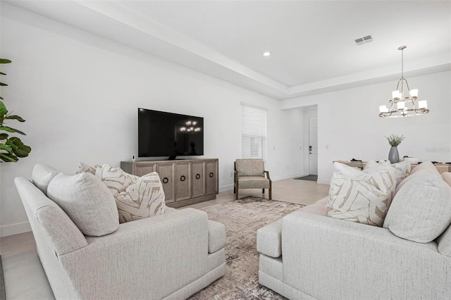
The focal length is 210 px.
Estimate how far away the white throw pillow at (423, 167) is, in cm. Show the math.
Edge pixels: (410, 173), (439, 173)
Real size ≈ 29.1 cm
Size in pixels = 439 - 410 = 29 px
Depth = focal length × real size / size in pixels = 210 × 29.1 / 29 = 210.7 cm
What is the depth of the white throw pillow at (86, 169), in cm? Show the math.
Edge pixels: (78, 167), (96, 171)
Real size ≈ 15.2 cm
Size in pixels = √((96 - 78)² + (171 - 167)²) = 18 px
Depth = focal length × real size / size in pixels = 210 × 15.2 / 18 = 177.3 cm
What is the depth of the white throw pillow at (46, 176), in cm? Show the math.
Edge pixels: (52, 167), (38, 188)
Real size ≈ 18.3 cm
Size in pixels = √((52 - 38)² + (188 - 167)²) = 25 px
Depth = focal length × real size / size in pixels = 210 × 18.3 / 25 = 153.7 cm
